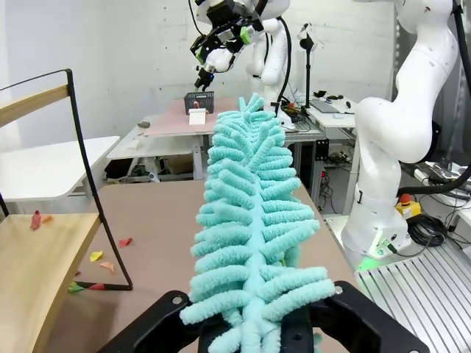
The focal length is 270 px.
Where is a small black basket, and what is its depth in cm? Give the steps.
Location: (199, 101)
Edge pixels: (184, 103), (213, 102)
Apparent size = √((213 − 184)² + (103 − 102)²) = 29 px
True size ≈ 20.4 cm
Distance = focal length × true size ÷ apparent size = 270 × 20.4 ÷ 29 = 189.9 cm
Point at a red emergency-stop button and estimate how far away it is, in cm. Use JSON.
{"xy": [404, 201], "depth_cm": 71.2}
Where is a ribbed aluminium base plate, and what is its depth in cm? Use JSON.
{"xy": [435, 294], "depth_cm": 49.3}
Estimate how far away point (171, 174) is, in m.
2.47
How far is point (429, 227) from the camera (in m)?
0.70
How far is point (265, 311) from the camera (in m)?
0.08
